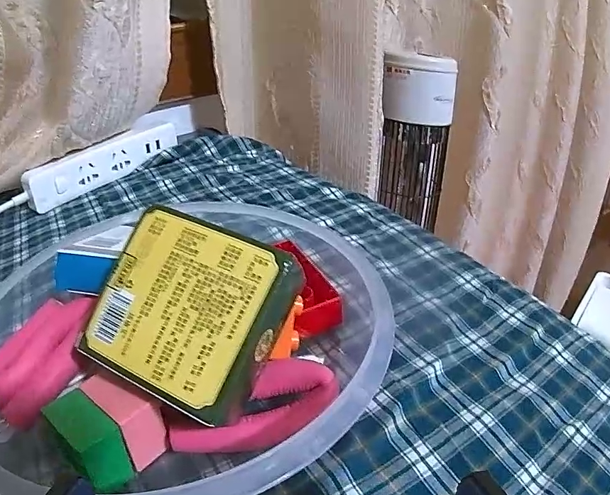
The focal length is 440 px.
Q: Point to a yellow-green box.
A: 191,323
